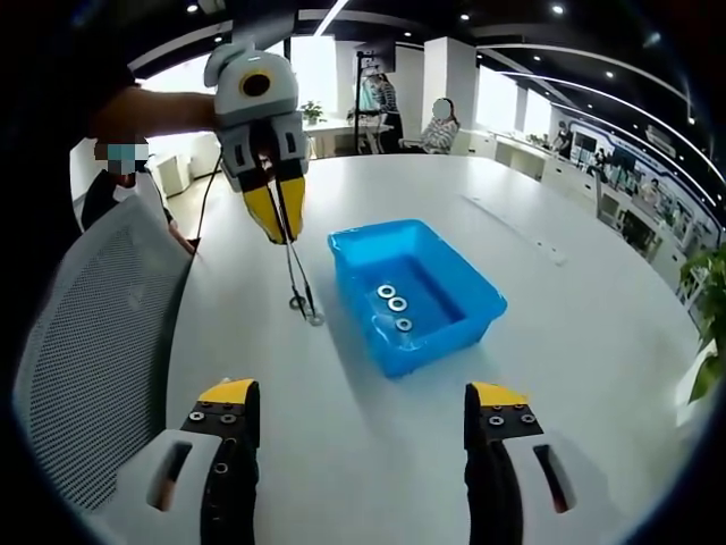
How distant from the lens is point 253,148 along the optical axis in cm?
17.2

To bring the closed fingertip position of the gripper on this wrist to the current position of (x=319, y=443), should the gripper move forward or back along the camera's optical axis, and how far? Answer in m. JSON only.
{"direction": "forward", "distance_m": 0.020}

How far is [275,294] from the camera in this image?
0.266 meters

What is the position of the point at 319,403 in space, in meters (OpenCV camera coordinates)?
(-0.037, 0.101, 0.171)

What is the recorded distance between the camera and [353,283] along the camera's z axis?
0.214 meters

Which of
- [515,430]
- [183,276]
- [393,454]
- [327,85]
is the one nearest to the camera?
[515,430]

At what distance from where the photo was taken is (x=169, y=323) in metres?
0.239

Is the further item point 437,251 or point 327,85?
point 327,85

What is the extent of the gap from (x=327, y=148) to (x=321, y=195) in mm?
2732

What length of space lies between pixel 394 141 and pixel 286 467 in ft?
9.002

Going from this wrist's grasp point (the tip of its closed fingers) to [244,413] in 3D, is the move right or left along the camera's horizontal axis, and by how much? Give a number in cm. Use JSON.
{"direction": "left", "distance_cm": 6.9}

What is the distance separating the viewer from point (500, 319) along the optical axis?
0.778 feet

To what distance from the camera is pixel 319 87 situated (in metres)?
2.877

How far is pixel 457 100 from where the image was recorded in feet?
10.521

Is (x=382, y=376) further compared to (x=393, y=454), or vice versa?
(x=382, y=376)

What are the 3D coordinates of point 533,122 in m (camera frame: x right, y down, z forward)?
(3.916, -3.610, 3.641)

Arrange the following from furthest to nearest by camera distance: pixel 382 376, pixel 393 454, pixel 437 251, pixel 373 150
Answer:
pixel 373 150 → pixel 437 251 → pixel 382 376 → pixel 393 454

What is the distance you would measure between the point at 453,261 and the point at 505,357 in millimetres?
116

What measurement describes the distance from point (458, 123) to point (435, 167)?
5.987ft

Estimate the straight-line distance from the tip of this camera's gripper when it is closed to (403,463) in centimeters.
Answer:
7.6

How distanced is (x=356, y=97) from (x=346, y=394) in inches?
82.98

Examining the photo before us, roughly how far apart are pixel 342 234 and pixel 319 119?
127.31 inches

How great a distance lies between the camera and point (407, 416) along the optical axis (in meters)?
0.164

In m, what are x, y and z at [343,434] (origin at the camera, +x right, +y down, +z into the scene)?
(-0.017, 0.118, 0.152)

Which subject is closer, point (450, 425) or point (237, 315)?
point (450, 425)

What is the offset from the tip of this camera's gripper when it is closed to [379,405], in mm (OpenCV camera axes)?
(7, 40, 45)

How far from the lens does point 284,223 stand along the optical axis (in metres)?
0.177
